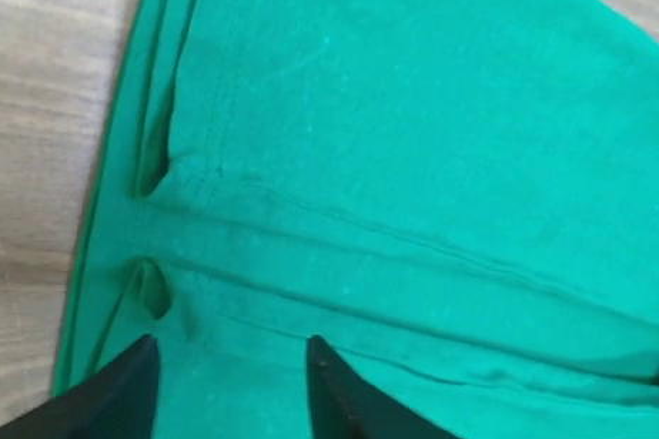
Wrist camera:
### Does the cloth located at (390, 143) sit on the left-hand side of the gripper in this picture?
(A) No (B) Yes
A

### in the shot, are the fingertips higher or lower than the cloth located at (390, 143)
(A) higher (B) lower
B

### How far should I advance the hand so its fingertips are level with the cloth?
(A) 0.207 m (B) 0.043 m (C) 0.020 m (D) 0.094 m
D

